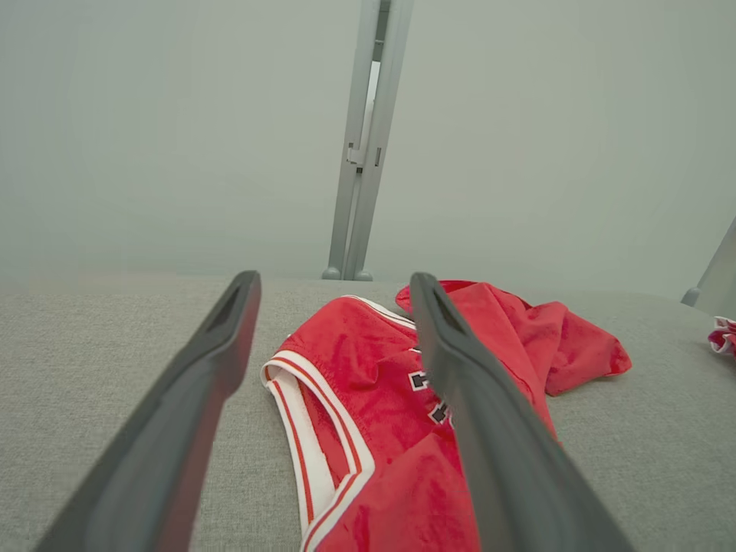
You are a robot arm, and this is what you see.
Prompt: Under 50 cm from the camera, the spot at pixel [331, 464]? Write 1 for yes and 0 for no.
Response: 1

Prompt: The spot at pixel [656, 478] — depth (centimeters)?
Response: 29.2 cm

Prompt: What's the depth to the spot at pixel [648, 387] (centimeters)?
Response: 39.1 cm

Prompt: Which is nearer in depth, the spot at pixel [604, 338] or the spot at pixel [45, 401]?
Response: The spot at pixel [45, 401]

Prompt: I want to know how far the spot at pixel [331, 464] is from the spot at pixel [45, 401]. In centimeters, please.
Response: 20.8 cm

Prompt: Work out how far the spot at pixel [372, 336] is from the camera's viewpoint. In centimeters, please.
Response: 31.5 cm

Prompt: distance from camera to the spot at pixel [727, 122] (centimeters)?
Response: 86.0 cm

